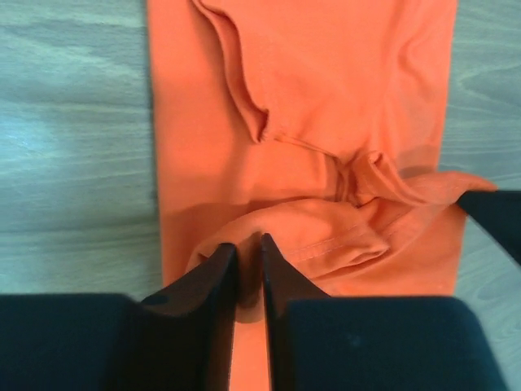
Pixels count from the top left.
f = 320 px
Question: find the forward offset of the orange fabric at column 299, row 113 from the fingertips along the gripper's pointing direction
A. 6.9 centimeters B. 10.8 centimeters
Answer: A.

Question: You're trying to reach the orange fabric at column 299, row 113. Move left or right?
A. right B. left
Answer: A.

